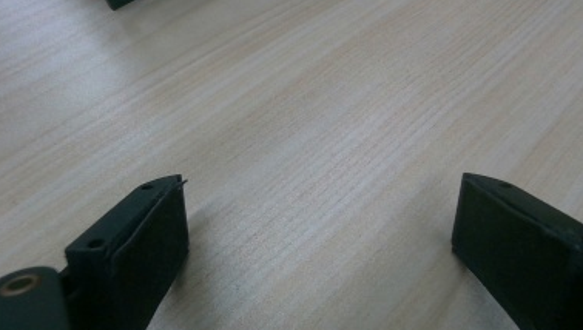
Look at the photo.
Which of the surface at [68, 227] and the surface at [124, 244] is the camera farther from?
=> The surface at [68, 227]
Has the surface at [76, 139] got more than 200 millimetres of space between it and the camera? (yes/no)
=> No
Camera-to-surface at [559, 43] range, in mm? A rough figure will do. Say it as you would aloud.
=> One hundred forty-nine millimetres
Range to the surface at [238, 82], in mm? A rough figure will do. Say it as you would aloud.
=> One hundred thirty-six millimetres
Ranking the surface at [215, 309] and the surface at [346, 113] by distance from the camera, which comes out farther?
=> The surface at [346, 113]
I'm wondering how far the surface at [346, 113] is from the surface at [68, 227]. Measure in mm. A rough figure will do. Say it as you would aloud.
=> One hundred three millimetres
